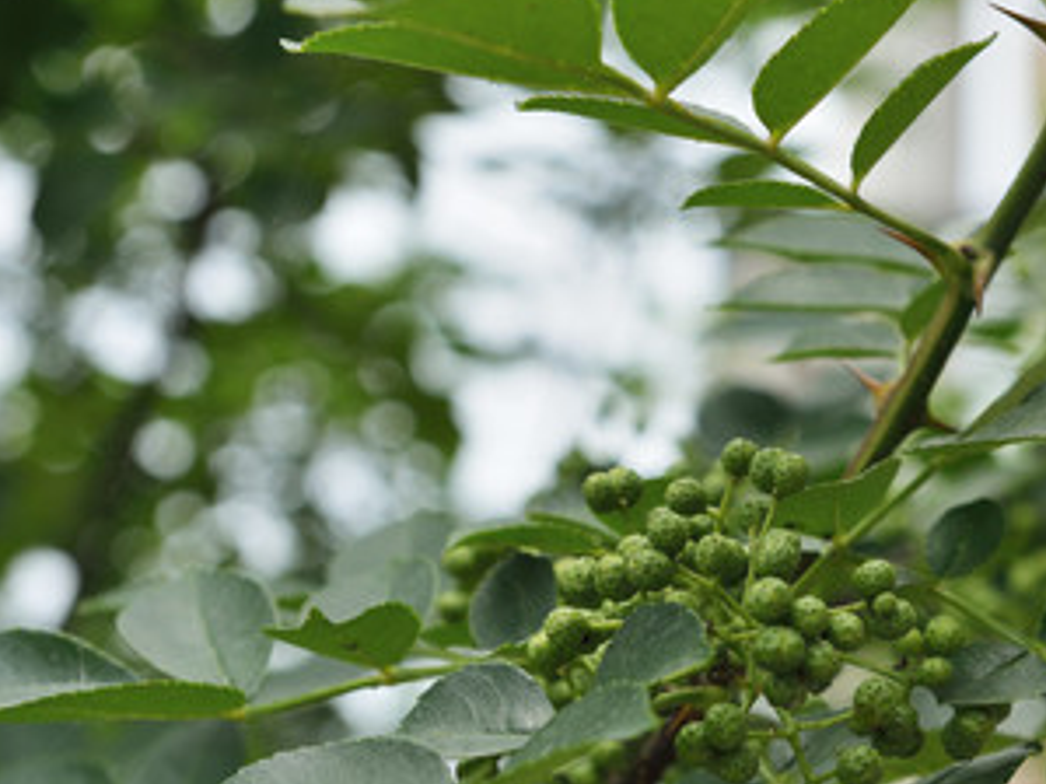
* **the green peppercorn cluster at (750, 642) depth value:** 0.34 m
